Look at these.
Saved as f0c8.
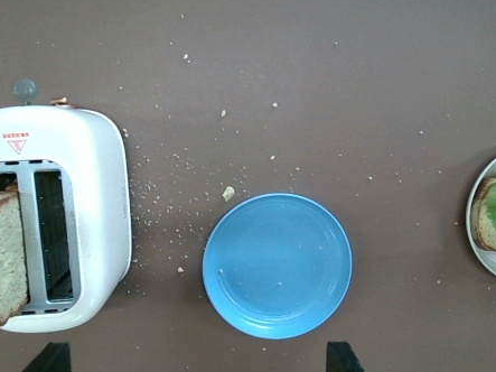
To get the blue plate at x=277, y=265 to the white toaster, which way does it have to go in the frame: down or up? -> Up
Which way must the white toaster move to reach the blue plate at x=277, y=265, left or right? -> Right
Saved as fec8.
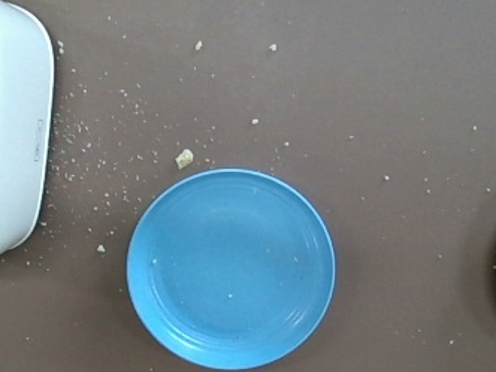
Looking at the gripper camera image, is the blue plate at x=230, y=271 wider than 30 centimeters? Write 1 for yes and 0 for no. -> 0
